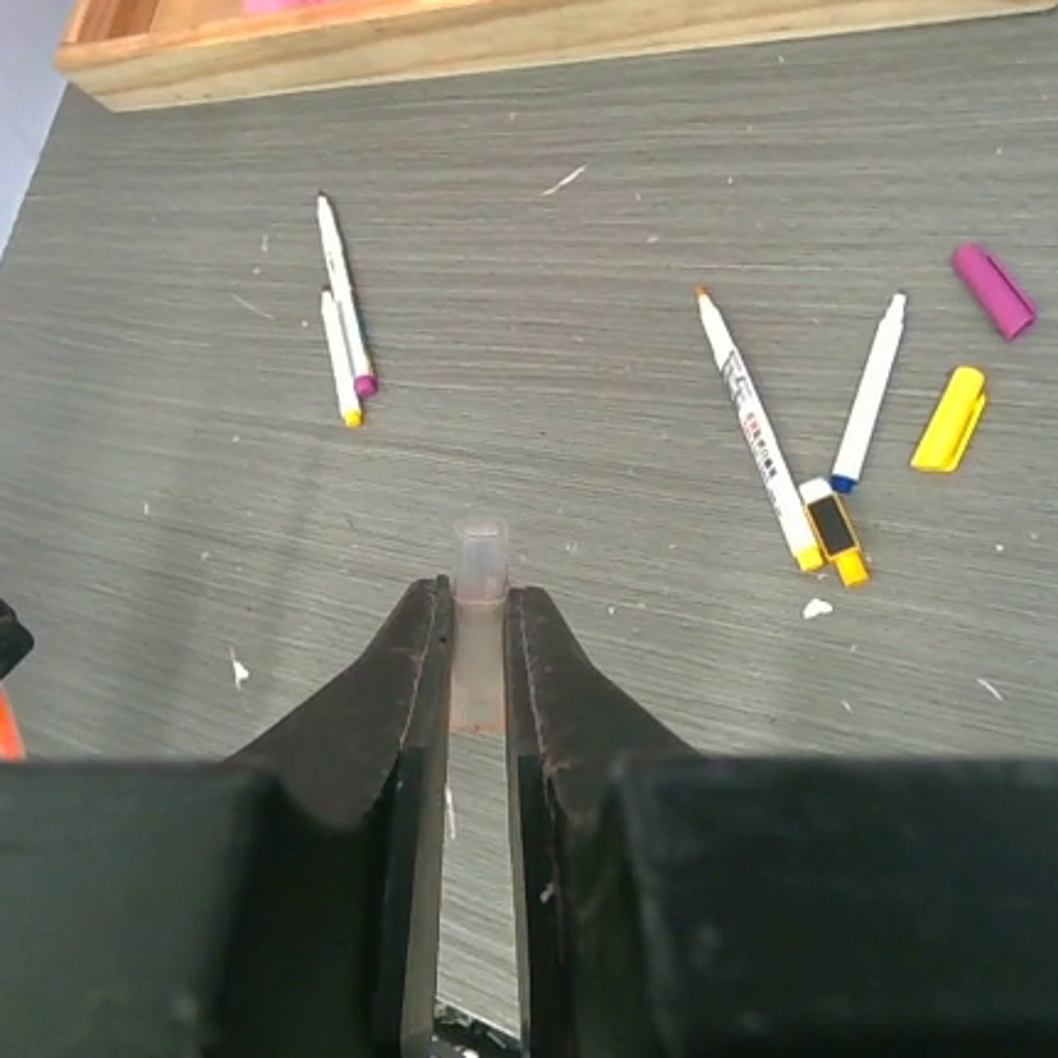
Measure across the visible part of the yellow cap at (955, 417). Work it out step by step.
True span ≈ 4.1 cm
Opposite edges: (931, 470), (978, 370)
Span in pixels = sqrt((978 - 931)^2 + (470 - 370)^2) = 110 px
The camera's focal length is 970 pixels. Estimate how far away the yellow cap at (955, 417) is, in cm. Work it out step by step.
Distance from the camera = focal length * true span / span in pixels = 970 * 4.1 / 110 = 36.2 cm
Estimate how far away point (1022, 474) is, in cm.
34.9
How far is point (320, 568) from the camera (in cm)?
47.8
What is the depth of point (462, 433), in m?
0.462
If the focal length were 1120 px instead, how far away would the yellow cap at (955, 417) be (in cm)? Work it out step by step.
Distance from the camera = focal length * true span / span in pixels = 1120 * 4.1 / 110 = 41.7 cm
